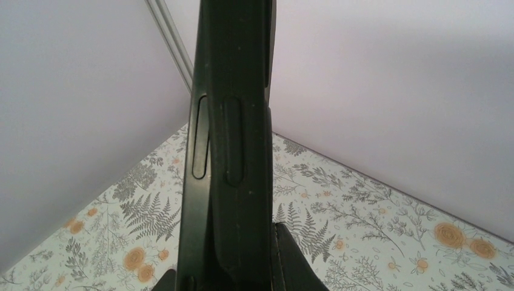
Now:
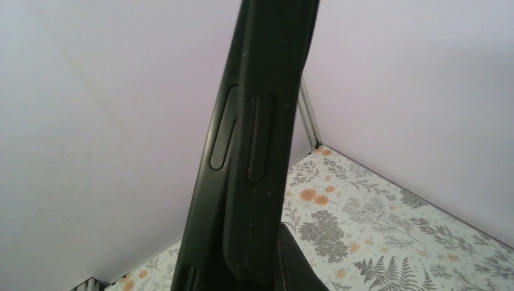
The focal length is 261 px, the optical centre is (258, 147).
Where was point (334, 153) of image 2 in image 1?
hidden
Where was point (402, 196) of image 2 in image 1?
[285, 146]
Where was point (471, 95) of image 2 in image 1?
[331, 40]
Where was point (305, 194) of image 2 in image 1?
hidden
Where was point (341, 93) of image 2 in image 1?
hidden
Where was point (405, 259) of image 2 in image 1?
[291, 203]
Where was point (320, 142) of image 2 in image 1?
hidden
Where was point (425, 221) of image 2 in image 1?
[305, 166]
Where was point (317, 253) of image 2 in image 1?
hidden
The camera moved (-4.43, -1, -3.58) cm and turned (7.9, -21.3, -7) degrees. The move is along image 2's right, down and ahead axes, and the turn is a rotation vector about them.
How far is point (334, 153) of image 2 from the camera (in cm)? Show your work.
In image 1: hidden, so can't triangulate
Depth by eye ≈ 73.1 cm
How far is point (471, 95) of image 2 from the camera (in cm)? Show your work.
In image 1: (331, 40)
Lens distortion: small
Without the rotation = (331, 40) rotated by (-7.9, 21.3, 7) degrees = (460, 80)
Parallax in y = 80 − 95 = -15 px
Pixels from centre = 80 − 147 = -67 px
Depth = (focal length × move down − pixels from centre × move ahead) / parallax = (261 × (-1) − (-67) × (-3.58)) / (-15) = (-261 − 239.86) / (-15) = -500.86 / (-15) = 33.4 cm
